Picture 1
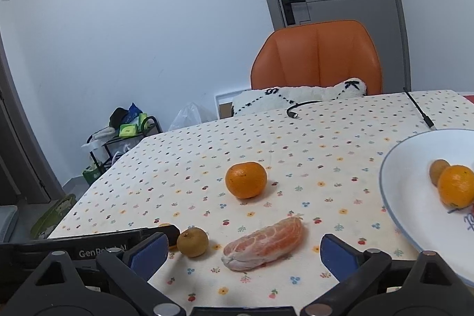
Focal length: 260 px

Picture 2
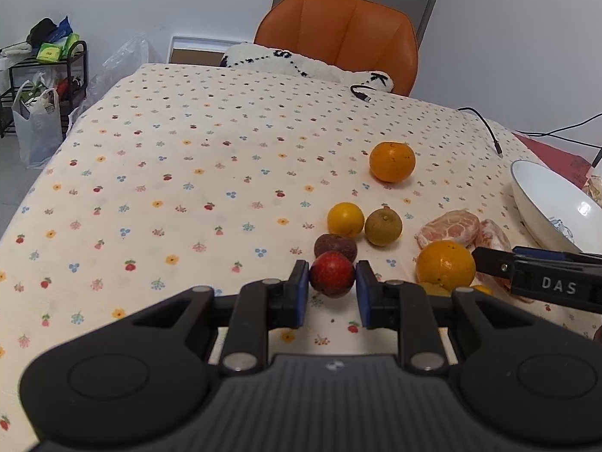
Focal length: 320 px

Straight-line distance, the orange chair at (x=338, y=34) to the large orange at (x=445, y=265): 34 inches.
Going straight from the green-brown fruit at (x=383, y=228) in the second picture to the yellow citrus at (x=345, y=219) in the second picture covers 1 inch.
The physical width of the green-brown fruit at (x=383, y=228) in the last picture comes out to 1 inch.
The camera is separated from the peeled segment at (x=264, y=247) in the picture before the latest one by 7 inches.
